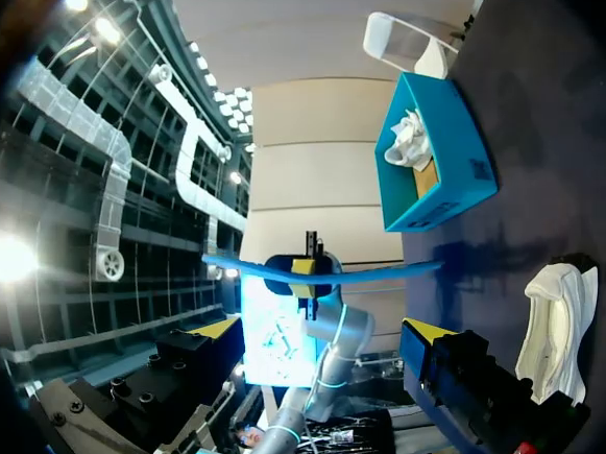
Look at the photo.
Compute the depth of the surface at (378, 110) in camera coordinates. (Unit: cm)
218
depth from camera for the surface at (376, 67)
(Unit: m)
1.71
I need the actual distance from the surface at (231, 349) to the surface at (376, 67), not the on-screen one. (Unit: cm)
246
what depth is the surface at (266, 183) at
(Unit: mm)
2359
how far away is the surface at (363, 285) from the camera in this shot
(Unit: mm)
1857
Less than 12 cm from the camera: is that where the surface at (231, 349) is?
yes
